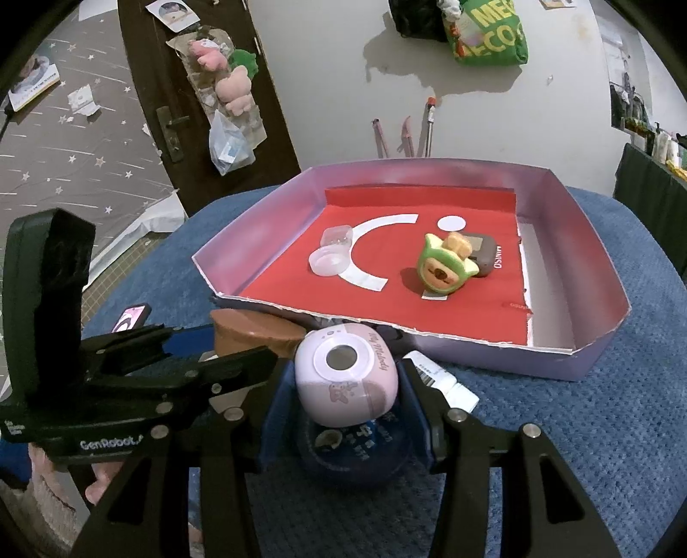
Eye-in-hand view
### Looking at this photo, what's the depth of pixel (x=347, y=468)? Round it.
11 centimetres

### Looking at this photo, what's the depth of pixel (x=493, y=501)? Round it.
9 centimetres

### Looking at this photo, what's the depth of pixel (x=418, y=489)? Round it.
11 centimetres

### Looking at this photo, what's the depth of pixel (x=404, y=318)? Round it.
19 centimetres

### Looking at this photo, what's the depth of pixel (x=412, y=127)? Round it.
104 centimetres

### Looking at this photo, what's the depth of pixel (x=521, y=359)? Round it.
12 centimetres

